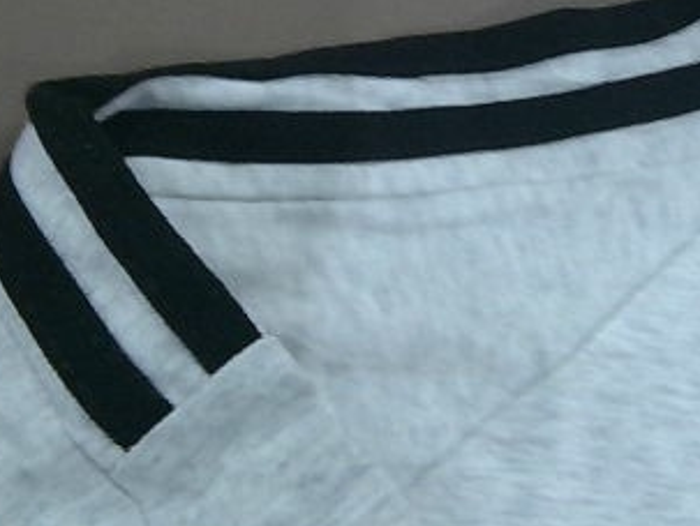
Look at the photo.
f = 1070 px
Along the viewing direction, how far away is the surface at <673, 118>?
Estimated at 252 millimeters.
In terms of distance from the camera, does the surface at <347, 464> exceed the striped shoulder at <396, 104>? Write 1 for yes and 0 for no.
0
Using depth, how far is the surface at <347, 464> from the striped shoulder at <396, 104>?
Roughly 83 millimeters in a straight line.
